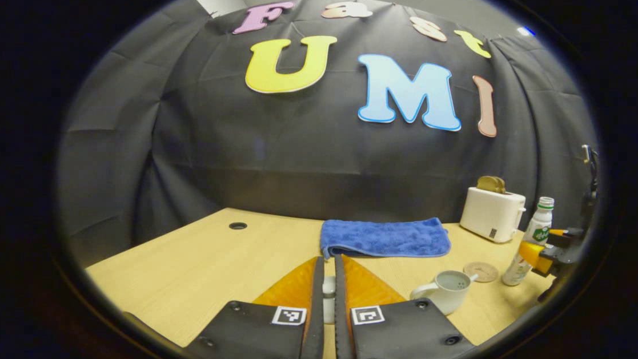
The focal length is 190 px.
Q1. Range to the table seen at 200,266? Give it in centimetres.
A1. 25.2 cm.

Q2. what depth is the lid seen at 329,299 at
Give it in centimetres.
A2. 8.1 cm.

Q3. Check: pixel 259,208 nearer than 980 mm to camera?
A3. Yes.

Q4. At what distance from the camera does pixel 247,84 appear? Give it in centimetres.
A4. 49.7 cm.

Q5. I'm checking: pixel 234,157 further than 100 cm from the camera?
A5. No.

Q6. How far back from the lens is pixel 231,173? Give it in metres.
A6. 0.560 m.

